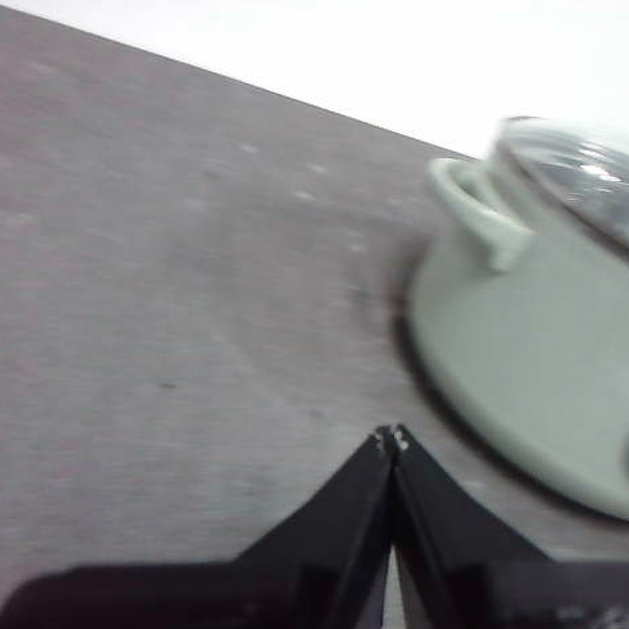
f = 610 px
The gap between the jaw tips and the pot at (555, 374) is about 0.171 m.
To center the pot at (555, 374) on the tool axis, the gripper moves 0.077 m right and 0.051 m down.
